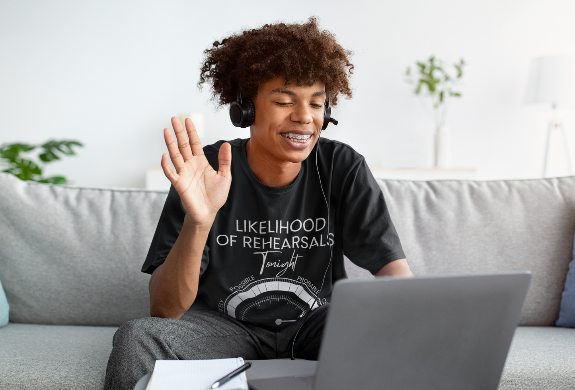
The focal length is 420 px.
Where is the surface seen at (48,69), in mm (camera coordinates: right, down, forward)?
(-1757, -921, 3123)

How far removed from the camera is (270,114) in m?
1.01

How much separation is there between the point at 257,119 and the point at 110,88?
253 centimetres

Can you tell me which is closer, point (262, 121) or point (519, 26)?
point (262, 121)

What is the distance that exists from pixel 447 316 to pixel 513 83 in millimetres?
3314

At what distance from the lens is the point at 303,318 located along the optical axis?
111cm

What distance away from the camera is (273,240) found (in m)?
1.08

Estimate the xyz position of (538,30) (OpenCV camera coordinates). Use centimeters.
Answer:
(195, -127, 329)

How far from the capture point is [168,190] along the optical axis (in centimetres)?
154

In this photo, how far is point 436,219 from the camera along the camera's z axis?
1.42 metres

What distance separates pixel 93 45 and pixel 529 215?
3.06 meters

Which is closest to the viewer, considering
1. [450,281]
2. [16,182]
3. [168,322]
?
[450,281]

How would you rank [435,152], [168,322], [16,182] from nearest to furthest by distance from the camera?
[168,322], [16,182], [435,152]

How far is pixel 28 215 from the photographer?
133 centimetres

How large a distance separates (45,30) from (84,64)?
366 mm

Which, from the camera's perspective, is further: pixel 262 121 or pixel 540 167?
pixel 540 167

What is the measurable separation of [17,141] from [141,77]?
101 cm

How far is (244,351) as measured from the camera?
102 cm

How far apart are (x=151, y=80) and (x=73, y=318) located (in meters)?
2.31

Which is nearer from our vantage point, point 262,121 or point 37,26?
point 262,121

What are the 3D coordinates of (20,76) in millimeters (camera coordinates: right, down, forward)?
(-1955, -867, 3107)

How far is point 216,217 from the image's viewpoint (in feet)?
3.56

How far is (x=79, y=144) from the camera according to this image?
103 inches
